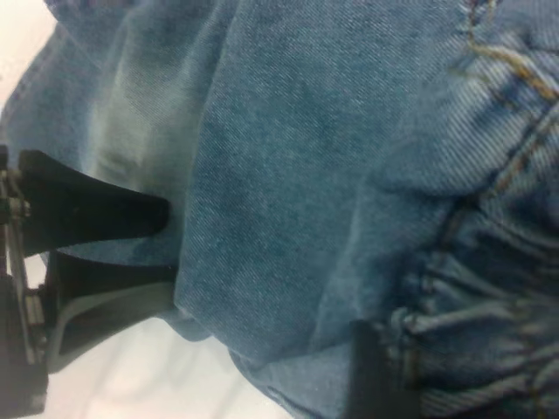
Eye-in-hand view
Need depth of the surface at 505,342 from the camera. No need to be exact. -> In camera coordinates, the surface at 505,342 has a depth of 123mm.
